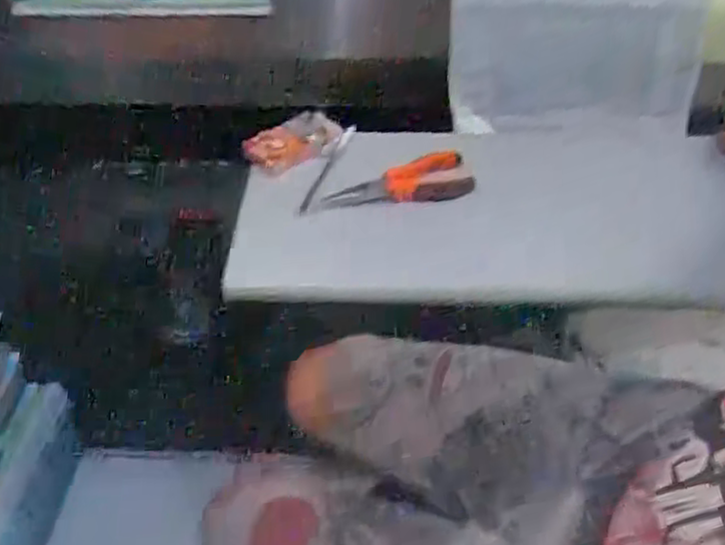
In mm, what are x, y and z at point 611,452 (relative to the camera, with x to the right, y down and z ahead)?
(181, 131, 524)

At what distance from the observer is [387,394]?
592 millimetres

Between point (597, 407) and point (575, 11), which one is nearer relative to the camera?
point (597, 407)

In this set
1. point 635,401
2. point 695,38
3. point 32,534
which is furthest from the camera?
point 32,534

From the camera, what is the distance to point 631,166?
0.845 meters

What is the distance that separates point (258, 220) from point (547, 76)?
0.388 metres

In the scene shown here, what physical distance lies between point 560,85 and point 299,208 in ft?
1.142

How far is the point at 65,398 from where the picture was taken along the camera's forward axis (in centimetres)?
109.8

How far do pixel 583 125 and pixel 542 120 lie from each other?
0.156 ft

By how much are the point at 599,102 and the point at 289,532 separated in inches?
23.17

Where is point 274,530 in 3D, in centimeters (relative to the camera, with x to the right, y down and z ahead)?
(-6.7, 19.8, 55.3)

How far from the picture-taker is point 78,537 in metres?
1.098

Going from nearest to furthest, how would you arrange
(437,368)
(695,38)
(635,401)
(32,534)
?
(635,401)
(437,368)
(695,38)
(32,534)

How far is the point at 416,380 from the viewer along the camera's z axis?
23.28 inches

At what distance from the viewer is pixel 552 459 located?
0.535 metres

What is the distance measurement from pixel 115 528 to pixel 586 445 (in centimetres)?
85.0

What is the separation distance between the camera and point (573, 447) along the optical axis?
535 mm

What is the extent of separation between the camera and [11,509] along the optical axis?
3.398 feet

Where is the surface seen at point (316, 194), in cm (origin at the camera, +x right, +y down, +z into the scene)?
(-4.8, -8.2, 76.1)

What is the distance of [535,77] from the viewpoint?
0.865 meters

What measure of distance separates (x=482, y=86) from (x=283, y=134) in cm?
25.8

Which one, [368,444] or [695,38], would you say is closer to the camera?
[368,444]

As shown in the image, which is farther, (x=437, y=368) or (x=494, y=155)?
(x=494, y=155)
